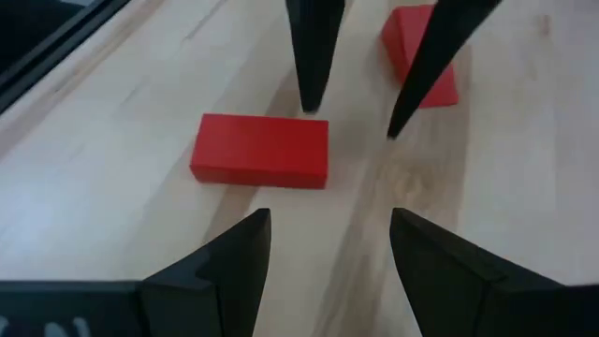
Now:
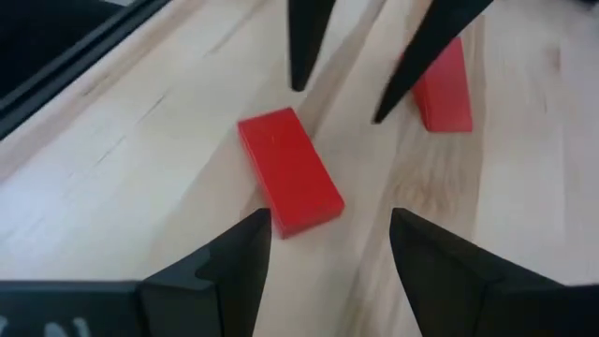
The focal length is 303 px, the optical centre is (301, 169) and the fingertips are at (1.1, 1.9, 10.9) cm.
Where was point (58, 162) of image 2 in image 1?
[29, 162]
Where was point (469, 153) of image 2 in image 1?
[454, 127]
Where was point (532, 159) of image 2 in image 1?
[520, 131]
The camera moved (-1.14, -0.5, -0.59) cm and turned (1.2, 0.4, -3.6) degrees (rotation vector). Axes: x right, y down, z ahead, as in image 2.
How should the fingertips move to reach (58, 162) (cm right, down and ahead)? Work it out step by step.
Match in image 1: (29, 162)
Lens distortion: small
Without the rotation = (29, 162) rotated by (-1.2, -0.4, 3.6) degrees = (26, 151)
Parallax in x = 26 − 58 = -32 px
Pixels from centre = 26 − 301 = -275 px
Depth = (focal length × move right − pixels from centre × move ahead) / parallax = (303 × (-1.14) − (-275) × (-0.59)) / (-32) = (-345.42 − 162.25) / (-32) = -507.67 / (-32) = 15.9 cm
Right of the camera = (x − centre x) × depth / focal length = (58 − 301) × 15.9 / 303 = -12.8 cm
Down from the camera = (y − centre y) × depth / focal length = (162 − 169) × 15.9 / 303 = -0.4 cm
From the fingertips = (right, down, depth) − fingertips = (-12.8, -0.4, 15.9) − (1.1, 1.9, 10.9) = (-13.9, -2.3, 5.0) cm
Between the fingers? no
